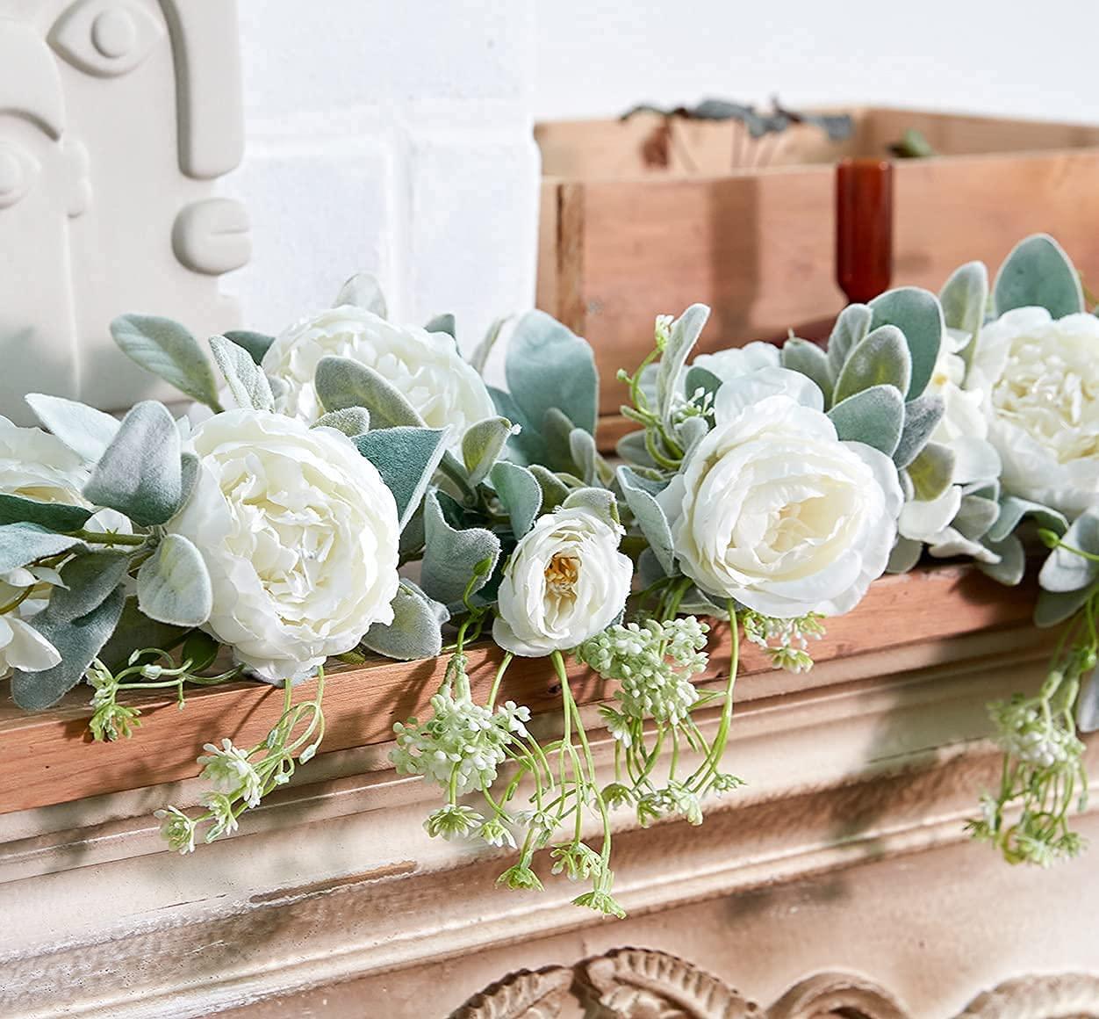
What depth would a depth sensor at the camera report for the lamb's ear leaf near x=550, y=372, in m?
0.827
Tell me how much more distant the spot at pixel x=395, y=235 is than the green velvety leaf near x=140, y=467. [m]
0.261
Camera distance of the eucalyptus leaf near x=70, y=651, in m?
0.682
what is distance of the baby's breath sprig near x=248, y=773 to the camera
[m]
0.672
